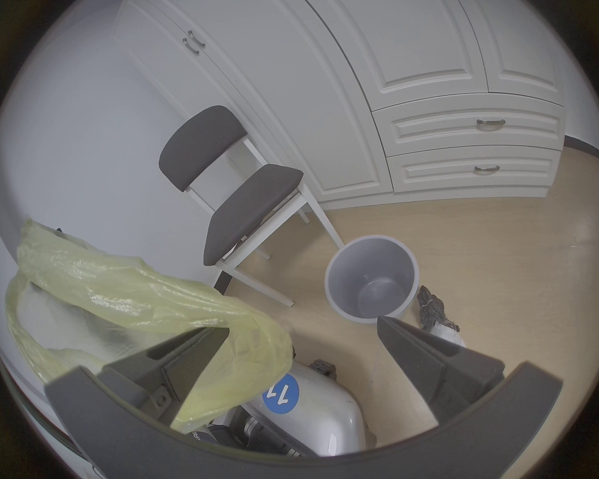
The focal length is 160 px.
1. What's the camera depth reading for the surface at column 265, row 134?
A) 1041 millimetres
B) 379 millimetres
C) 628 millimetres
D) 1726 millimetres
C) 628 millimetres
2. Is the surface at column 371, row 197 less than 400 millimetres out from the lens?
A) No
B) Yes
A) No
3. Of the surface at column 344, row 355 and the surface at column 377, row 104, which lies nearer to the camera?
A) the surface at column 377, row 104
B) the surface at column 344, row 355
A) the surface at column 377, row 104
